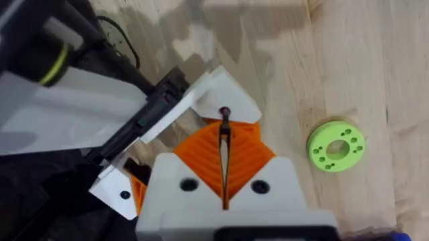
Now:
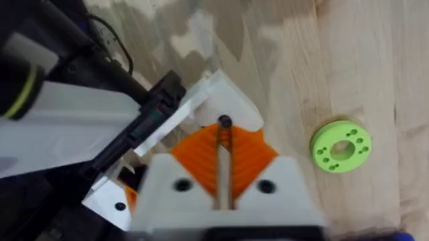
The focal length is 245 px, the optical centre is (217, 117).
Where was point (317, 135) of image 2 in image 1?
[313, 135]
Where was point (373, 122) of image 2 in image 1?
[367, 123]
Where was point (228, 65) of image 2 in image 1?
[228, 67]
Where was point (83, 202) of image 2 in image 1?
[90, 190]
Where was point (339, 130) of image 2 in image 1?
[334, 130]
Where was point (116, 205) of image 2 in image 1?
[121, 193]
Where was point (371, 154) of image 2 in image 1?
[364, 154]
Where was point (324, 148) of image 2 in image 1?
[320, 148]
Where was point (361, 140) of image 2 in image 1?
[355, 139]
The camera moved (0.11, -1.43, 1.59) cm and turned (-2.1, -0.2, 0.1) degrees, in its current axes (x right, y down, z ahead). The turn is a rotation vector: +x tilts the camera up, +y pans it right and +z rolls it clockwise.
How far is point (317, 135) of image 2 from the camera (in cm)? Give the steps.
In image 1: (313, 135)
Lens distortion: small
Corrected for the turn = (313, 135) rotated by (2.1, 0.2, -0.1) degrees = (314, 126)
Shift in y = 126 − 135 = -9 px, too small to triangulate
Depth ≈ 38.4 cm
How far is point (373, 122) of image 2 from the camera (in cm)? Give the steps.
In image 1: (367, 123)
Lens distortion: small
Corrected for the turn = (367, 123) rotated by (2.1, 0.2, -0.1) degrees = (368, 114)
Shift in y = 114 − 122 = -8 px, too small to triangulate
Depth ≈ 38.2 cm
